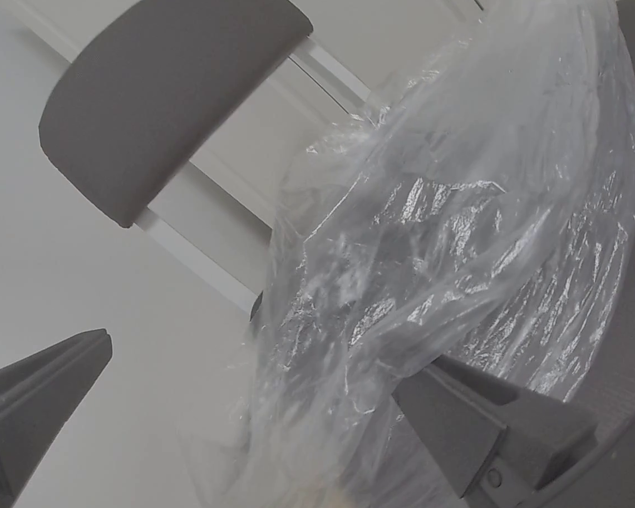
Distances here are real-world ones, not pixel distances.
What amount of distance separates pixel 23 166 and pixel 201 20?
665mm

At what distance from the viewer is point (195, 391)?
65.6 cm

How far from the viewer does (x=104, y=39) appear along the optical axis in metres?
0.220

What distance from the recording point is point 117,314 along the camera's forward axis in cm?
57.8

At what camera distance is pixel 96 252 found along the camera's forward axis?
0.588 meters

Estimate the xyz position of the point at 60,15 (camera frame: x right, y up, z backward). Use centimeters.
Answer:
(-65.4, 62.6, -38.9)

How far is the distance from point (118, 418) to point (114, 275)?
0.342m

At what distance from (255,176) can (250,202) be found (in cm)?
8.8

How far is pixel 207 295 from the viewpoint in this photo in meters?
0.819

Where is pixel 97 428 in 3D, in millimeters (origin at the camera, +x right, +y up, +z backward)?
(-401, -379, -435)

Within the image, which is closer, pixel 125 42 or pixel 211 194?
pixel 125 42

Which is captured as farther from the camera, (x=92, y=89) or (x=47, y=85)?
(x=47, y=85)

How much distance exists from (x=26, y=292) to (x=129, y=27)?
57.2 centimetres

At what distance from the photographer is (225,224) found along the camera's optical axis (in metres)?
0.989

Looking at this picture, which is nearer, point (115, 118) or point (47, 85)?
point (115, 118)

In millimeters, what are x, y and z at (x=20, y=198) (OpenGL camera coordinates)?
(-711, 101, -453)

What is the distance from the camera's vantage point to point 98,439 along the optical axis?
0.426 meters

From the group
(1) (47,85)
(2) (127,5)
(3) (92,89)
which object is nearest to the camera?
(3) (92,89)

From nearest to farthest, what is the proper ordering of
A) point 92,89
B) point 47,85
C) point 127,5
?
point 92,89, point 127,5, point 47,85

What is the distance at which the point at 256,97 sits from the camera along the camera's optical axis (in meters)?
0.611

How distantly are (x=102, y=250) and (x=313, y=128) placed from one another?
626 mm

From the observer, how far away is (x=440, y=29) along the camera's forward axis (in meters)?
0.511

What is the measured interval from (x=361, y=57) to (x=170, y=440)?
0.951 m
